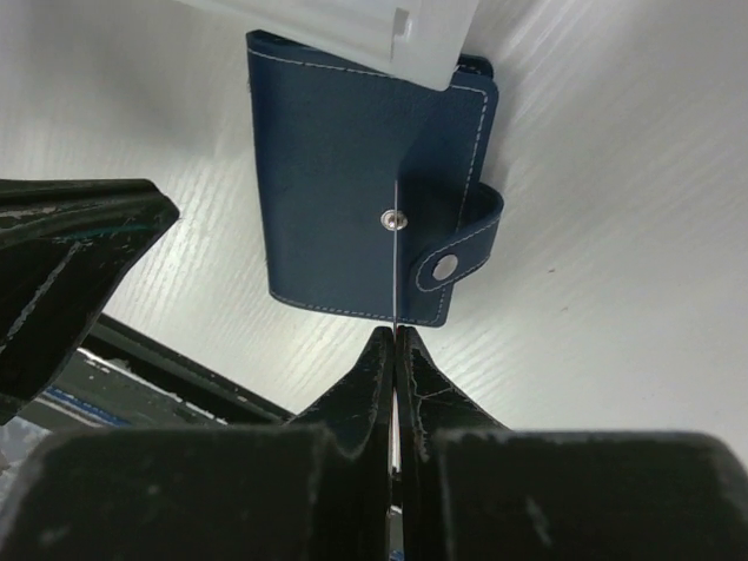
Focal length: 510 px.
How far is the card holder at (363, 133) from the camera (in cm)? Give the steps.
True size: about 8.3 cm
Edges: (257, 168), (500, 197)
Size in pixels = sqrt((500 - 257)^2 + (197 - 168)^2) = 245 px
Distance from the camera = focal length * true size / size in pixels = 510 * 8.3 / 245 = 17.3 cm
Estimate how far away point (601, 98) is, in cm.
15.6
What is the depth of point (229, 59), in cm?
17.0
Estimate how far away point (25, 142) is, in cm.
20.7
